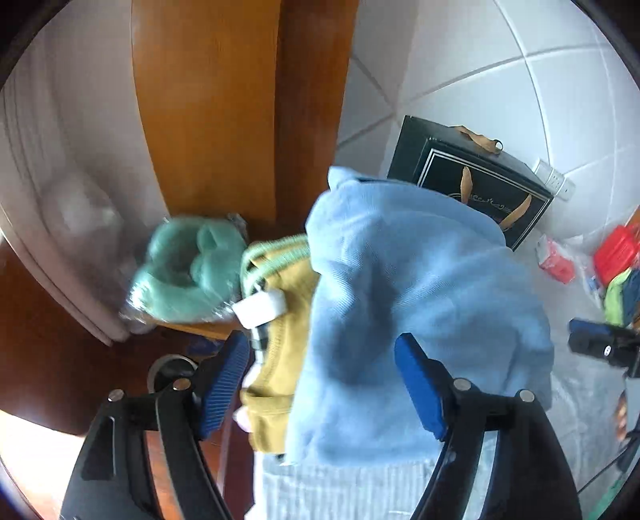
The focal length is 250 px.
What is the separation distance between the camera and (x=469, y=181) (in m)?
0.27

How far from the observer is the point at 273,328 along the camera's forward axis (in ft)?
0.59

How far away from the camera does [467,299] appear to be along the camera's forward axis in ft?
0.48

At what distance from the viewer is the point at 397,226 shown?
0.545ft

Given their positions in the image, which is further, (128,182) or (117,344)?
(117,344)

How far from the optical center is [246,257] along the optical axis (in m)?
0.25

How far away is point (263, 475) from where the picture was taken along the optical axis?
7.12 inches

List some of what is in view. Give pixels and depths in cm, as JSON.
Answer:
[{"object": "dark green gift box", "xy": [477, 192], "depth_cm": 29.6}, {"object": "mustard yellow garment", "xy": [280, 360], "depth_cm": 17.4}, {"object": "folded light blue garment", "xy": [420, 296], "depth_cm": 15.1}]

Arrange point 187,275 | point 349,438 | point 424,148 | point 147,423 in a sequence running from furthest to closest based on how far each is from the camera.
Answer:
1. point 187,275
2. point 424,148
3. point 349,438
4. point 147,423

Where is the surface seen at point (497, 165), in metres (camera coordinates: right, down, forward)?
(0.253, -0.149, 0.259)

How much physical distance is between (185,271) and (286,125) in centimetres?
35.9

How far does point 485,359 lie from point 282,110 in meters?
0.50

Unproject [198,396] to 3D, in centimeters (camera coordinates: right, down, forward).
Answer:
(-3.9, 4.1, 6.5)

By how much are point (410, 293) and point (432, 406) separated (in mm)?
94

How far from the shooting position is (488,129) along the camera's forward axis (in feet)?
1.48

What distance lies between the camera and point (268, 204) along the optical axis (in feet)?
1.76

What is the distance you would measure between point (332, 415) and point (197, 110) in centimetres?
51.0
